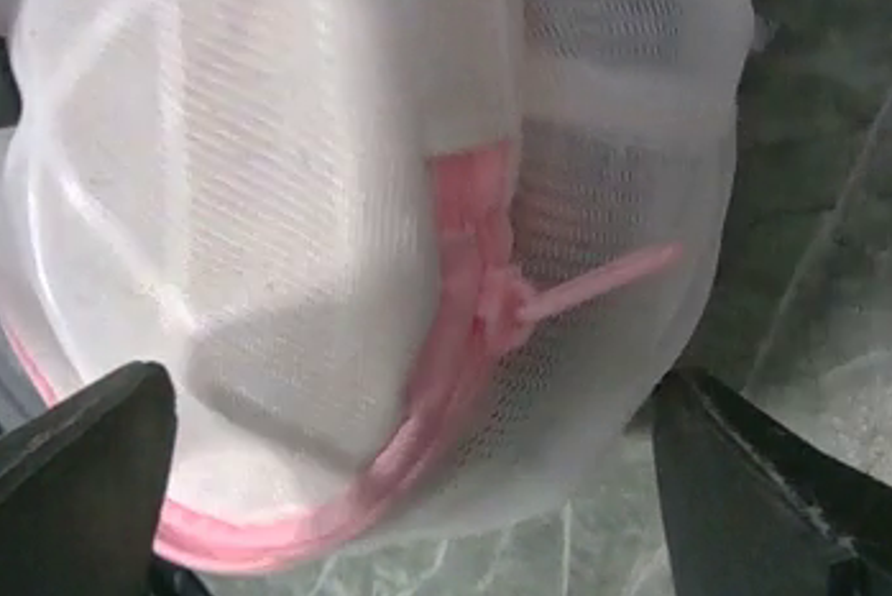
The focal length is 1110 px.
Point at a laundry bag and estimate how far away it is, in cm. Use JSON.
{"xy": [366, 3], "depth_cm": 12.5}
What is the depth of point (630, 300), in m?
0.150
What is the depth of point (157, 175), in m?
0.154
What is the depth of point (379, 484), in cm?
14.0
